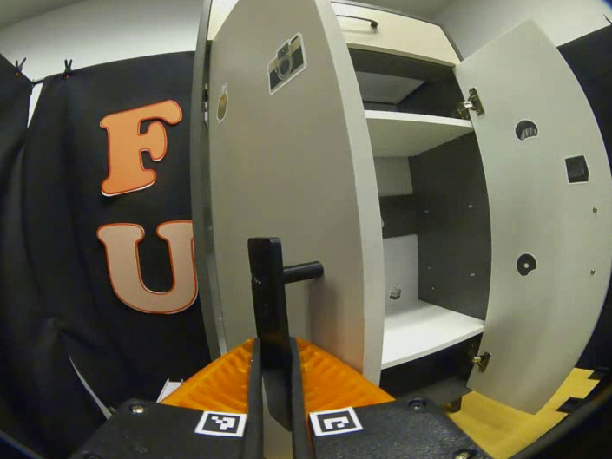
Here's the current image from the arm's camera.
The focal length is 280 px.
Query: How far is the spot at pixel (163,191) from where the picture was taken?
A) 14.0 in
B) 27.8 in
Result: B)
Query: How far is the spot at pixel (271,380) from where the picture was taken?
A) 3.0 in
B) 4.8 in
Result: B)
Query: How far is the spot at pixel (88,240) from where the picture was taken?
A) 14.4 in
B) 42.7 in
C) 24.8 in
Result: C)
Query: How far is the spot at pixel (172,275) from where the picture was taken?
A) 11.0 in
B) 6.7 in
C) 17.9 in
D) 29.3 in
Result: D)
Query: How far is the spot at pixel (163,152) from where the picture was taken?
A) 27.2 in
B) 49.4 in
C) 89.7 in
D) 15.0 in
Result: A)
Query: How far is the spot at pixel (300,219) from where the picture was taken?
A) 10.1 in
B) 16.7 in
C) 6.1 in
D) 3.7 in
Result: C)
